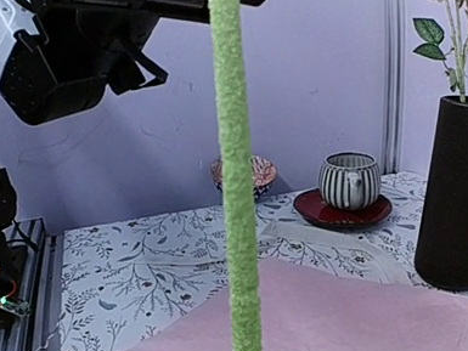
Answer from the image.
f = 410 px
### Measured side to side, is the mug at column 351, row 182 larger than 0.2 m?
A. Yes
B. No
B.

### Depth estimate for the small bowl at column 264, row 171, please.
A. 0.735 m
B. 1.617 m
A.

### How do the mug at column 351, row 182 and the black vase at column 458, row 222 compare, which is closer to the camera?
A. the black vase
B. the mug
A.

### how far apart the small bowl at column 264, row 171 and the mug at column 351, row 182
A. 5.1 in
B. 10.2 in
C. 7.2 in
C.

